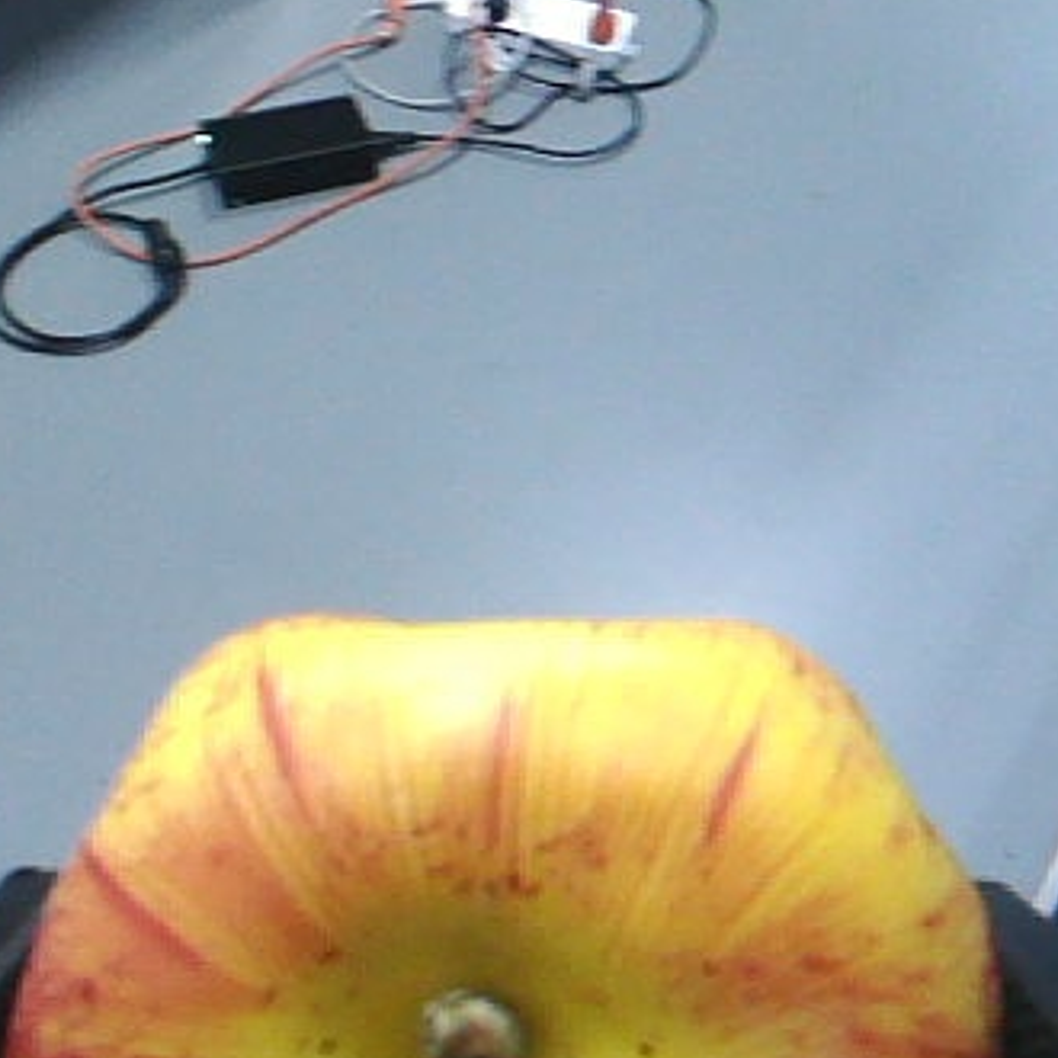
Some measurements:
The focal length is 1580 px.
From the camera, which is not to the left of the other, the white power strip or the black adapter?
the white power strip
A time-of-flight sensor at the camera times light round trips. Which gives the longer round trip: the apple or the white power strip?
the white power strip
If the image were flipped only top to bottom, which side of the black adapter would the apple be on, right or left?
right
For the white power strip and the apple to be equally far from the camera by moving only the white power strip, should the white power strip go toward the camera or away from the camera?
toward the camera
